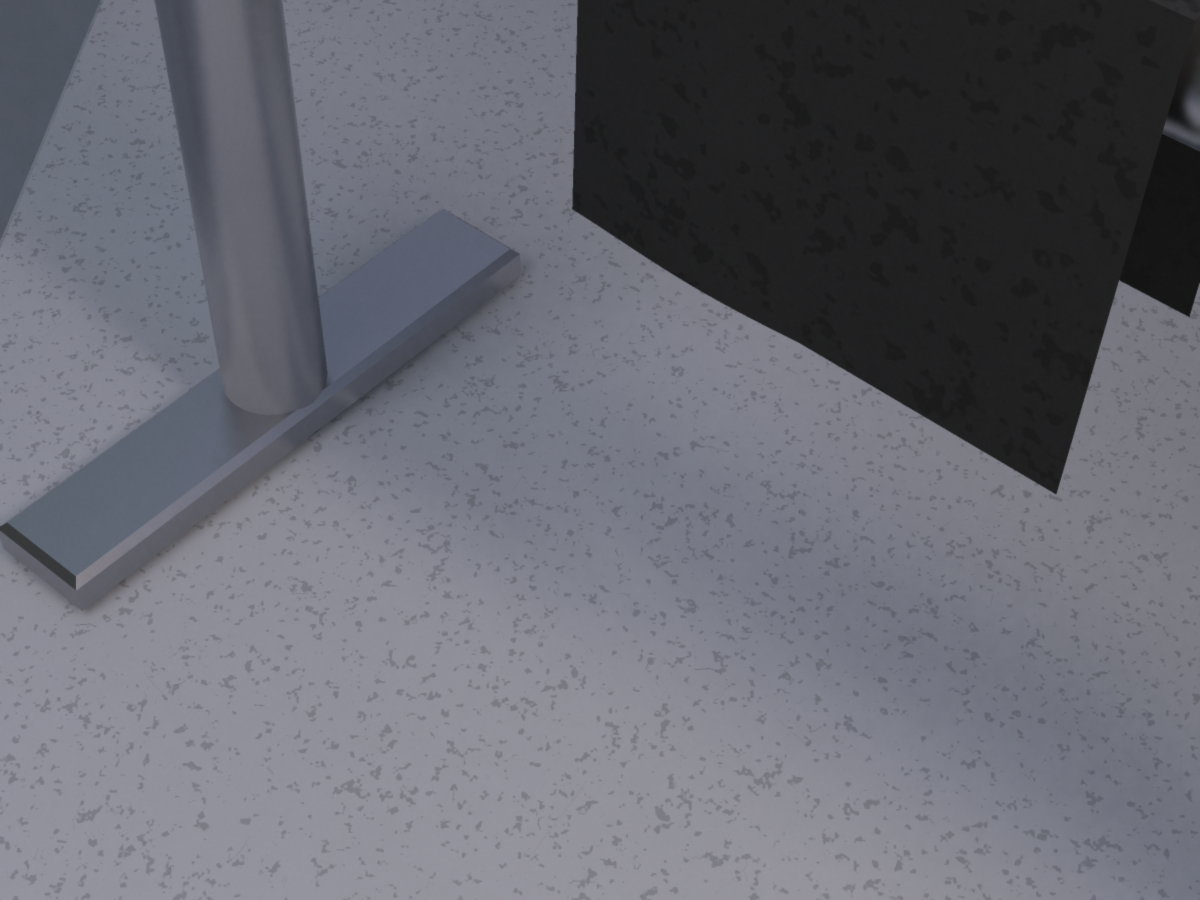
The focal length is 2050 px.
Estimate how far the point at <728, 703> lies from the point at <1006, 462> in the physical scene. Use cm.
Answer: Roughly 16.4 cm
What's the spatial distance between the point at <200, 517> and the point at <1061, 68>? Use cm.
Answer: Roughly 29.4 cm
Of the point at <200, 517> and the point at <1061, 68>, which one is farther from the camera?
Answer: The point at <200, 517>
